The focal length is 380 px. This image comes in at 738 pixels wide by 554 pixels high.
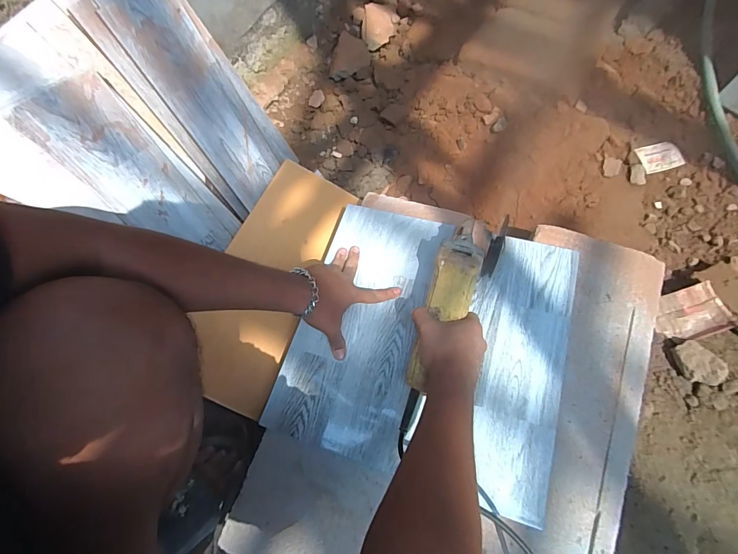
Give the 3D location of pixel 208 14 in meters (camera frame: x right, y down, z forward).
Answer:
(-0.295, -0.482, 0.689)

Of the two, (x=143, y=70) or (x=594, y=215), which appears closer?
(x=143, y=70)

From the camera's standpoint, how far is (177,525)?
20.47 inches

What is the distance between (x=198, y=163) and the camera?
0.669 metres

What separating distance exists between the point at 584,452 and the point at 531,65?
2.477ft

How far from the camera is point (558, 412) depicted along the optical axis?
20.15 inches

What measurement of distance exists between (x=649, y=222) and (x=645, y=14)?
21.50 inches

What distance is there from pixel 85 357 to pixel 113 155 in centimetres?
42.2

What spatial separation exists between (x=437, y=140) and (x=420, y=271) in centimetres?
34.7

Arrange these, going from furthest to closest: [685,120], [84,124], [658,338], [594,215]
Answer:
[685,120] > [594,215] > [658,338] > [84,124]

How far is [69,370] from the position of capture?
0.255 m

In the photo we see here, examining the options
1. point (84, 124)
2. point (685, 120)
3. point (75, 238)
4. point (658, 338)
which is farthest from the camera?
point (685, 120)

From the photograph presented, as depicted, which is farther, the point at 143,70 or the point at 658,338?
the point at 658,338

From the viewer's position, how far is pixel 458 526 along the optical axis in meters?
0.281

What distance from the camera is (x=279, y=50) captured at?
87.4 centimetres

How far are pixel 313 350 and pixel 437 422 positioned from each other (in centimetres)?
26.3

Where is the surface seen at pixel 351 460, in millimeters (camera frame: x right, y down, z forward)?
(-24, 255, 520)

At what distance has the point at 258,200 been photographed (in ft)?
2.366

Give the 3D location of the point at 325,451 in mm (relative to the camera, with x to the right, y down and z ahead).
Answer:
(-61, 247, 530)

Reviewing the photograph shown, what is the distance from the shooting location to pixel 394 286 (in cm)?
61.3

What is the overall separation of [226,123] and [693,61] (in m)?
1.008

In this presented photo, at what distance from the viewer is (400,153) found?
0.810m

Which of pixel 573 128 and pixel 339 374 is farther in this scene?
pixel 573 128
